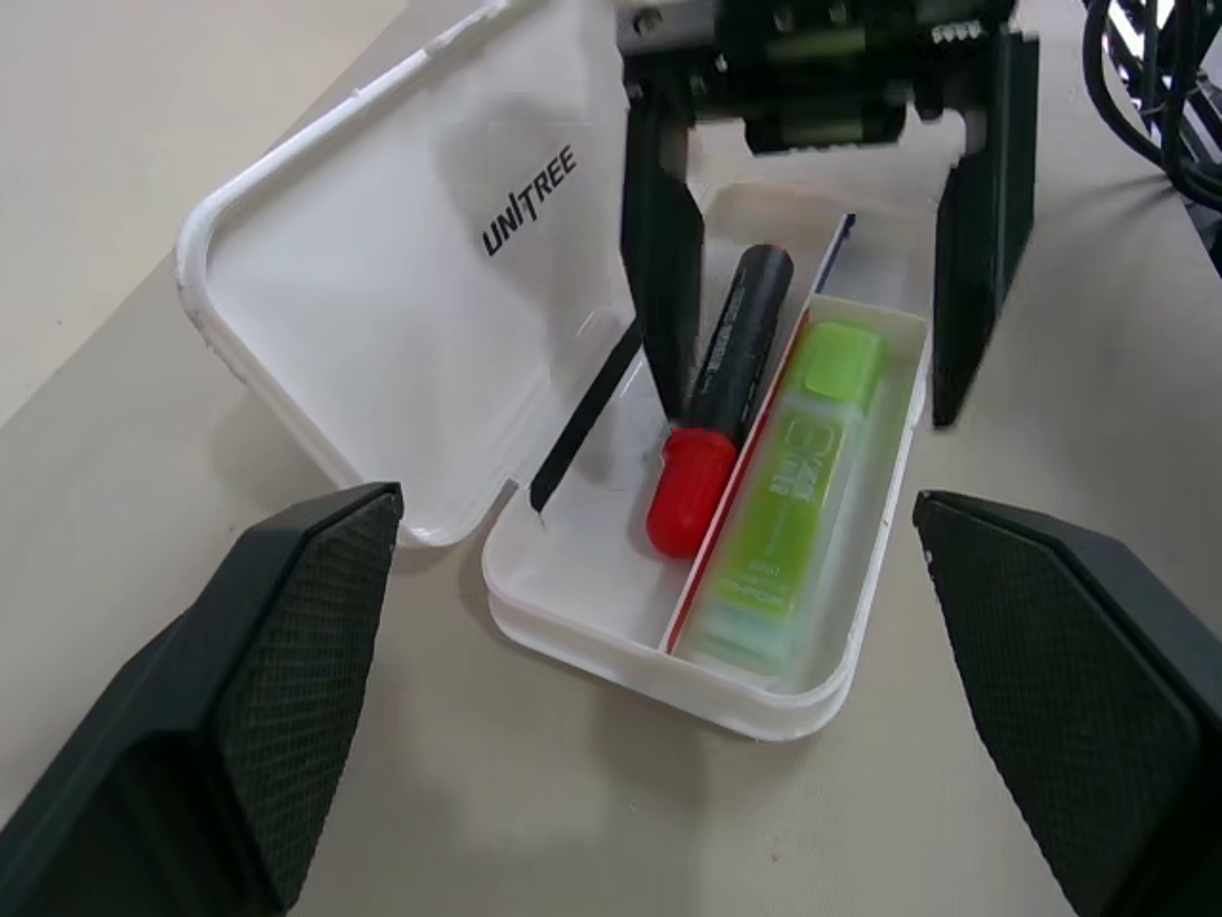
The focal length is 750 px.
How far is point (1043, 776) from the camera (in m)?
0.07
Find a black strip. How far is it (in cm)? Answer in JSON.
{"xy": [617, 363], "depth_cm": 23.3}
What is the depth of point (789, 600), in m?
0.17
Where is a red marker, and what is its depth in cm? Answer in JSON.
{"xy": [701, 449], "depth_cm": 19.8}
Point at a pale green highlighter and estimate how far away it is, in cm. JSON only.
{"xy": [749, 619], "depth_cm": 16.8}
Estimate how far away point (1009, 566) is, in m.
0.08
